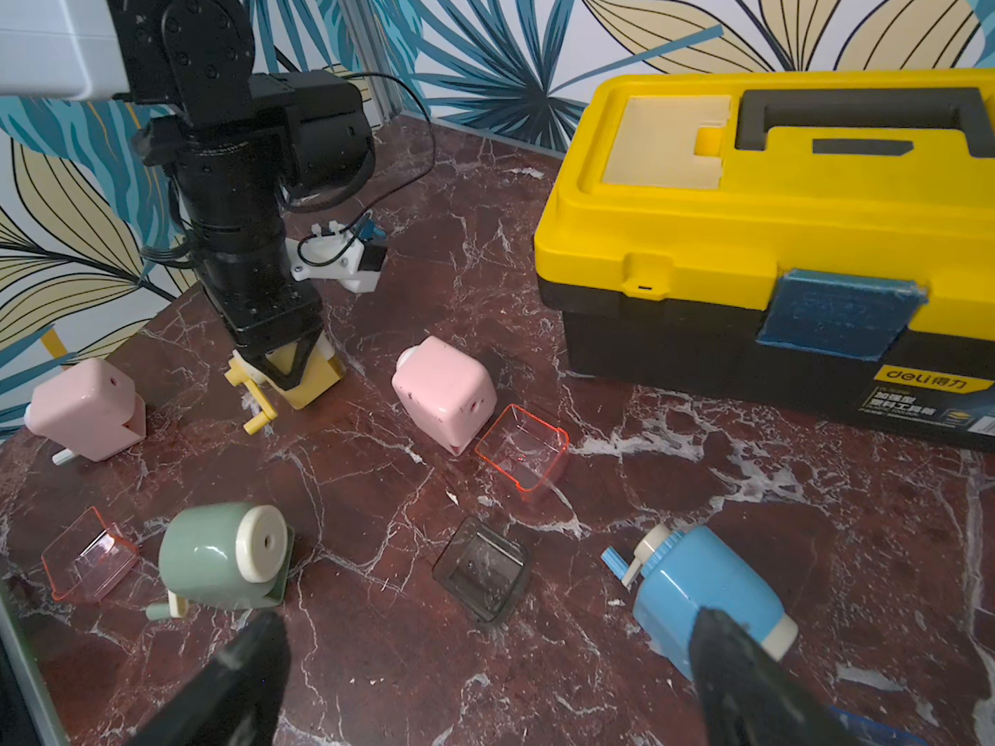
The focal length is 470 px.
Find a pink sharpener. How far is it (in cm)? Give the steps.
Location: (88, 409)
Endpoints: (63, 372), (107, 457)
Span in pixels = √((107 − 63)² + (457 − 372)²) = 96 px
Physical span ≈ 8.7 cm
Depth = focal length × physical span ÷ span in pixels = 470 × 8.7 ÷ 96 = 42.6 cm
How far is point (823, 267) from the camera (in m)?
0.258
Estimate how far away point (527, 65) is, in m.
0.602
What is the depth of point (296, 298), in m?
0.364
